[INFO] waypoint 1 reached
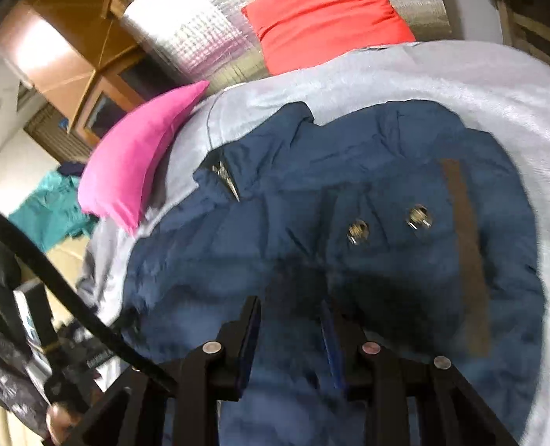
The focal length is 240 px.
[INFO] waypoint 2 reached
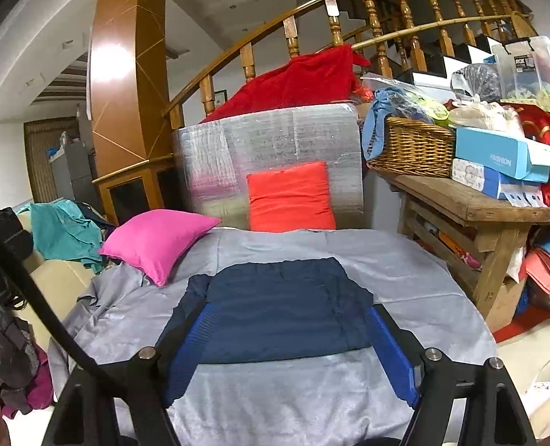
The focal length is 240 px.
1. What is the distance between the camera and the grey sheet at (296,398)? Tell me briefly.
That's 34.6 cm.
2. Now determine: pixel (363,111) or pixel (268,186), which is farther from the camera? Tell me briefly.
Pixel (268,186), by depth.
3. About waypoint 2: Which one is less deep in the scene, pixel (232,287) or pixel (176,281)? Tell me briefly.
The nearer one is pixel (232,287).
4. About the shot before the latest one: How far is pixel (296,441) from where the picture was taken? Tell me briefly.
Roughly 10.0 cm.
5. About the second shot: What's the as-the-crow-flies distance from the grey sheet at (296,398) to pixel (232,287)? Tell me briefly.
About 33.2 cm, straight-line.
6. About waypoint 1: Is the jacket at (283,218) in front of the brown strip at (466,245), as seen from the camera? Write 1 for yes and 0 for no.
0
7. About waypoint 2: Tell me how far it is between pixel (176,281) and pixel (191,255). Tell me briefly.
Roughly 11.8 cm in a straight line.
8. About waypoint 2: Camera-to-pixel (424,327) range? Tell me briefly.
The camera is 42.5 cm from pixel (424,327).
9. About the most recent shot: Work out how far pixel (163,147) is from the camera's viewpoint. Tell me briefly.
Looks like 122.9 cm.
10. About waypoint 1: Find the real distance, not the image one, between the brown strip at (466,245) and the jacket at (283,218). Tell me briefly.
~11.6 cm
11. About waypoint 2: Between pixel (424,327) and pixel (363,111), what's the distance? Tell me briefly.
81.6 cm or so.
